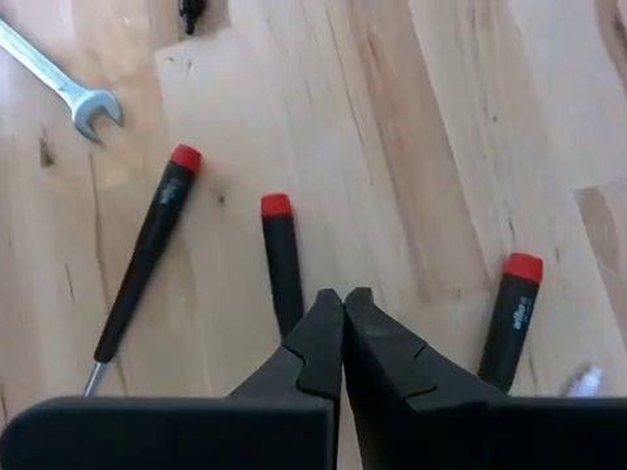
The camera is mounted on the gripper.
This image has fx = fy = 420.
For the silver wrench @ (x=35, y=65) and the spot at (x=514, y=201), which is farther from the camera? Seen from the camera, of the silver wrench @ (x=35, y=65) and the spot at (x=514, y=201) the further one is the silver wrench @ (x=35, y=65).
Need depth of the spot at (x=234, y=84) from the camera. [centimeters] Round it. Measured from the camera, the spot at (x=234, y=84) is 21 cm away.
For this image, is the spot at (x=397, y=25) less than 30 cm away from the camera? yes
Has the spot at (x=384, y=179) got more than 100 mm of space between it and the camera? yes
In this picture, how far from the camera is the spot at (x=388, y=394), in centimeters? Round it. The distance from the camera to the spot at (x=388, y=394) is 7 cm.
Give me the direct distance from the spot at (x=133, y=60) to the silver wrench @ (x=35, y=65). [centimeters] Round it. The 3D distance between the spot at (x=133, y=60) and the silver wrench @ (x=35, y=65) comes to 6 cm.
